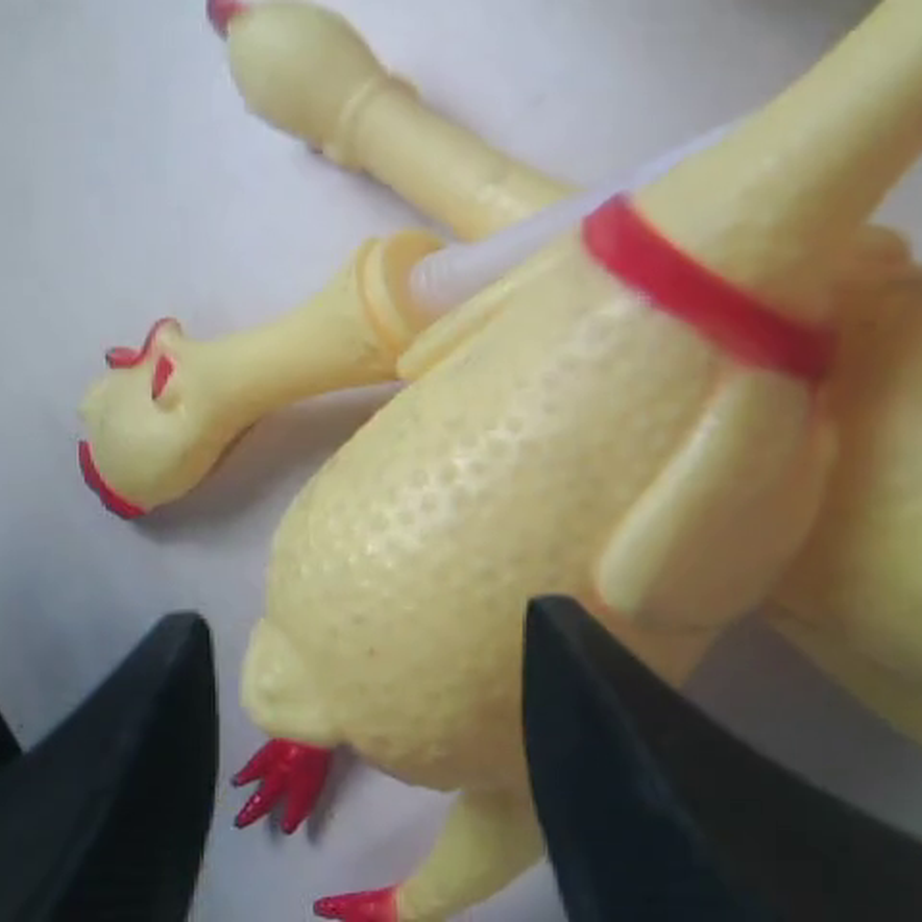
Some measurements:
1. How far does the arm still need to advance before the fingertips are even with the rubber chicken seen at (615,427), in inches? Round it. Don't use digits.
two inches
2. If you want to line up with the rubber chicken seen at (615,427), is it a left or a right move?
right
